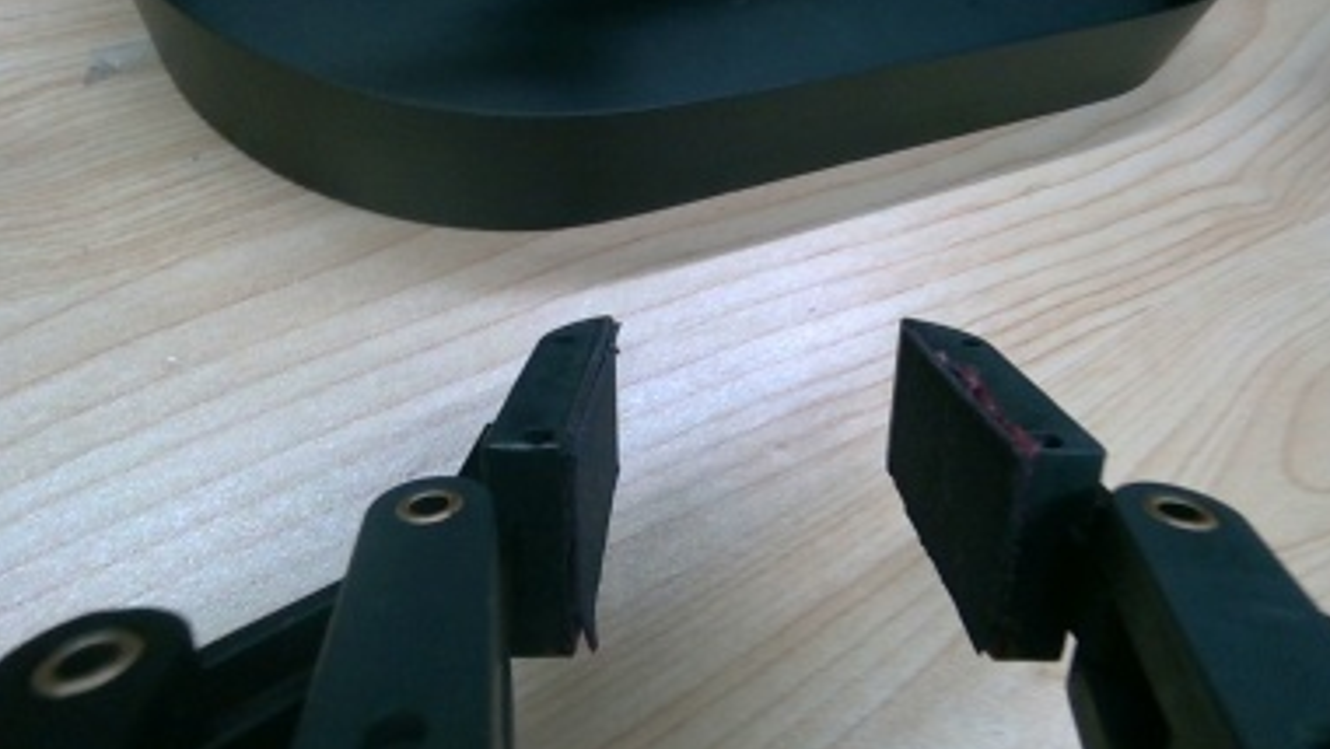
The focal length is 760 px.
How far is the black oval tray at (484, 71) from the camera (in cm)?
18.0
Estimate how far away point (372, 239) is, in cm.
14.2
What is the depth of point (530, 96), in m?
0.17
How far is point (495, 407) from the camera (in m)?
0.13
